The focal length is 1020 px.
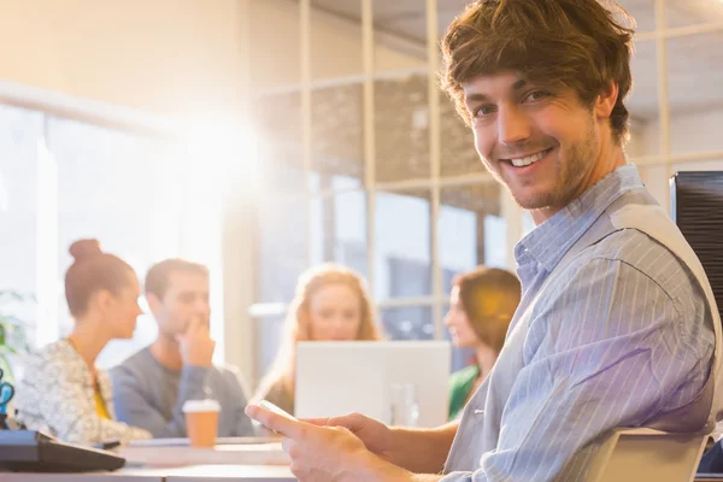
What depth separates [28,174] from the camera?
4.75m

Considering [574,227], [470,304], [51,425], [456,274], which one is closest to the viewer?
[574,227]

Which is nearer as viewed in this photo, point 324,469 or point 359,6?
point 324,469

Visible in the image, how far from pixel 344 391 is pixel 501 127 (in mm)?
1627

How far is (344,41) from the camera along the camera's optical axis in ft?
16.6

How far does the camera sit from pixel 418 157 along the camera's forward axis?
4.83 m

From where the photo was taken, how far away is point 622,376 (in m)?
1.04

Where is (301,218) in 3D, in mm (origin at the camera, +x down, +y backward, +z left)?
(-111, -5113, 298)

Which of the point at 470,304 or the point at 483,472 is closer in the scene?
the point at 483,472

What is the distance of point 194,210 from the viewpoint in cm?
536

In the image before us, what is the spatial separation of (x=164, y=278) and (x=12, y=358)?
47.7 inches

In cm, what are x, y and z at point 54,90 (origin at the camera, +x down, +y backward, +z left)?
(-64, -439, 131)

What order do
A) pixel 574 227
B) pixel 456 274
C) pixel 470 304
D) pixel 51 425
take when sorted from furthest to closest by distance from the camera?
pixel 456 274
pixel 470 304
pixel 51 425
pixel 574 227

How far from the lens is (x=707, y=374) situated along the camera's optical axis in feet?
3.60

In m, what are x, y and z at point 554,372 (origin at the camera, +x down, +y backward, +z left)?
(0.14, -1.07, -0.20)

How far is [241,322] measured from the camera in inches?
207

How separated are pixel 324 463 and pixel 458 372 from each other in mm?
2940

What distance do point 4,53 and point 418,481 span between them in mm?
3474

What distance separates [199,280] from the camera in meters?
3.95

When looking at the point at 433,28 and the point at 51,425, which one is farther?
the point at 433,28

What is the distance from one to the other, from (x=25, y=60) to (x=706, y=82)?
109 inches

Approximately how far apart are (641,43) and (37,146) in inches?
108

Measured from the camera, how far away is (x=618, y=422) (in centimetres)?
104
